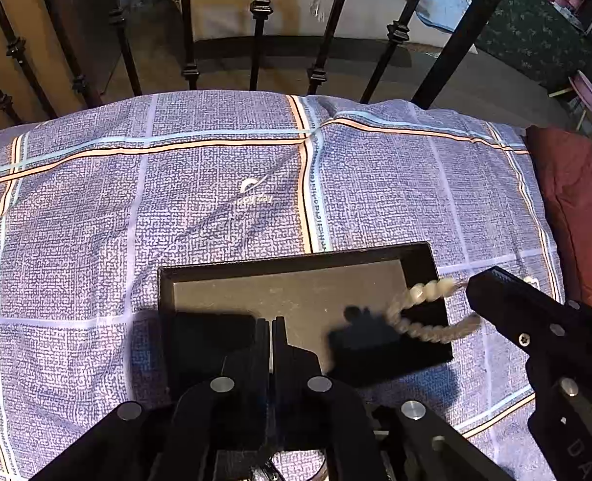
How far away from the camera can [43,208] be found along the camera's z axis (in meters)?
0.202

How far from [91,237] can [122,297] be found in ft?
0.197

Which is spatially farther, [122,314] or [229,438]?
[122,314]

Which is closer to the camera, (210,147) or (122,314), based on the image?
(122,314)

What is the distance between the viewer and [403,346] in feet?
0.745

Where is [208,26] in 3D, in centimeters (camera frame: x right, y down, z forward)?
(-24.4, -63.9, 69.6)

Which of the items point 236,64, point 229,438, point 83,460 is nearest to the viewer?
point 83,460

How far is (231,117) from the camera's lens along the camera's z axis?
0.275 meters

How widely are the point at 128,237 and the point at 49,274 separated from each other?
81 millimetres

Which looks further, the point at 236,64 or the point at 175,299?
the point at 236,64

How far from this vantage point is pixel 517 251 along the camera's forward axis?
0.925 feet

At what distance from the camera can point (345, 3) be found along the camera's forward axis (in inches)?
27.99

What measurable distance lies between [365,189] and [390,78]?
1.135 meters

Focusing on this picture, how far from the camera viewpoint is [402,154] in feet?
0.967

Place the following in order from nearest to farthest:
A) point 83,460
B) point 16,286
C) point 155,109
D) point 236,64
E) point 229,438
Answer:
point 83,460 < point 229,438 < point 16,286 < point 155,109 < point 236,64

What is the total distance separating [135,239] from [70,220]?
70 millimetres

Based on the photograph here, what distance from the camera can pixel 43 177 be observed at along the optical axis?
209 millimetres

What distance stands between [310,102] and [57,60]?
487 millimetres

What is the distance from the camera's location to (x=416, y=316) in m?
0.232

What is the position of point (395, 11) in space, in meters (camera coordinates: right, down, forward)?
(0.357, -0.777, 0.764)

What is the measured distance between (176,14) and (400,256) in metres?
1.499

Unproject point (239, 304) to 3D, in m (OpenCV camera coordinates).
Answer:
(-0.042, 0.047, 0.216)

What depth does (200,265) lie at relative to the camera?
0.592 feet
